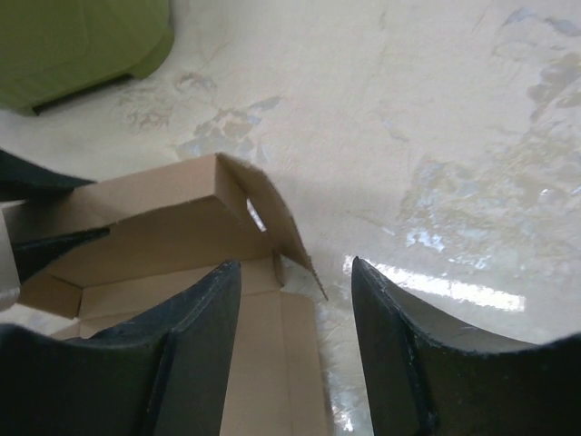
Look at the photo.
Measured against the claw, the box at [178, 218] lies left.
Measured from the camera, the box at [178, 218] is 211 mm away.
